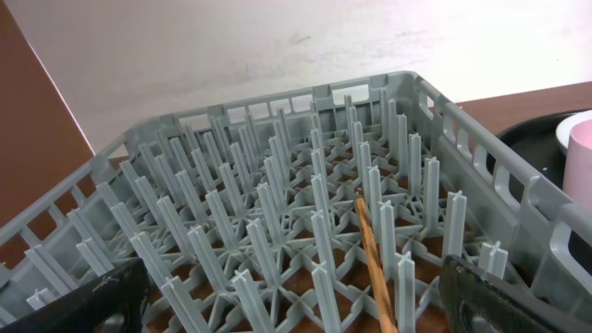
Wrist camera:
<question>Left or right of the claw is the pink cup? Tell me briefly.</question>
<answer>The pink cup? right.</answer>
<question>Teleop check — nudging the hand 32 cm forward, would it still be short of the pink cup?</question>
<answer>no</answer>
